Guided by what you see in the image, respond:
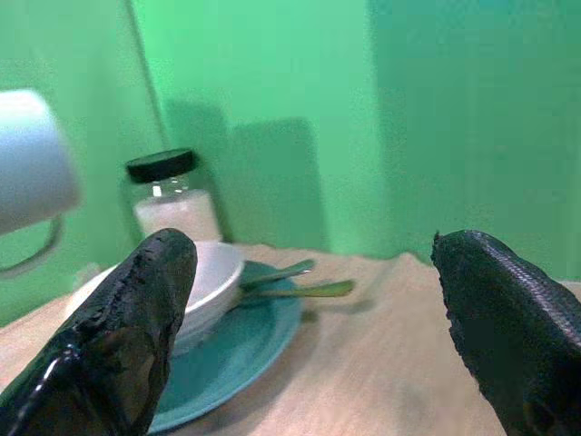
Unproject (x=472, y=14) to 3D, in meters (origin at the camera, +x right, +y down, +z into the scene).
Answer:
(0.152, -0.168, 0.299)

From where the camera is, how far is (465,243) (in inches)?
3.38

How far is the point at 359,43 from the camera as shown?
36.0 cm

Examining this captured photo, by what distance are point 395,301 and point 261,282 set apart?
0.428 ft

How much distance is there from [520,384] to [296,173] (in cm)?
39.8

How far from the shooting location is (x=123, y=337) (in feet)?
0.207

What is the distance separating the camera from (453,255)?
0.296 feet

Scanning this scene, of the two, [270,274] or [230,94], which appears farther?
[230,94]

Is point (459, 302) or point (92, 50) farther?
point (92, 50)

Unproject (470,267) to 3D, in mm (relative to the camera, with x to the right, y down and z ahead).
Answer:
(41, 11, 82)

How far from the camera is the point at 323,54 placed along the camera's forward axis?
0.385 metres

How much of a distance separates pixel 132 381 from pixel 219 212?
49.3 cm

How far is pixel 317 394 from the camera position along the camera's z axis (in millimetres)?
266

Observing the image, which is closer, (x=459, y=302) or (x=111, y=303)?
(x=111, y=303)

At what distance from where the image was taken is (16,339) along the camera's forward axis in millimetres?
427

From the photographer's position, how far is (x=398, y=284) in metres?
0.372

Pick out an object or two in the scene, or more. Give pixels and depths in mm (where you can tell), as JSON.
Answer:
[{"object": "metal spoon", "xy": [277, 273], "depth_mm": 367}, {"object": "glass jar", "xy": [172, 202]}]

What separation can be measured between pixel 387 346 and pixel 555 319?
25.4 cm
